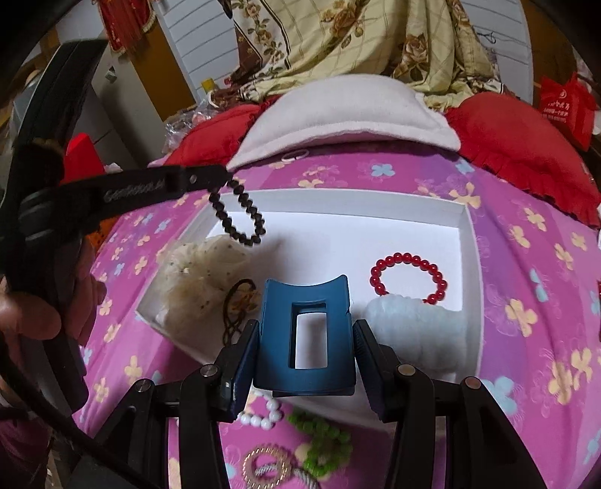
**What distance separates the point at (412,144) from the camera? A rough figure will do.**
I'd estimate 33 centimetres.

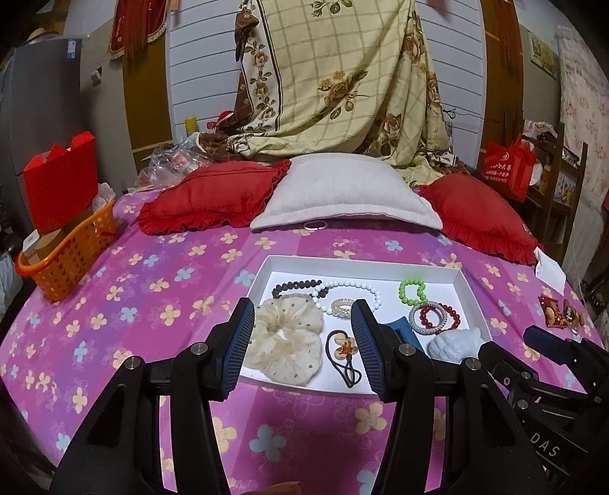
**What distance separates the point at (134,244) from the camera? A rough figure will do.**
I'd estimate 47 centimetres.

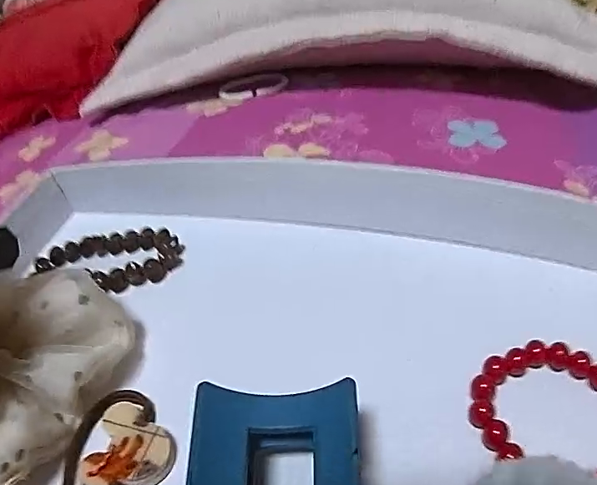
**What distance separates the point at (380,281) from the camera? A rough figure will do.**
I'd estimate 21 centimetres.

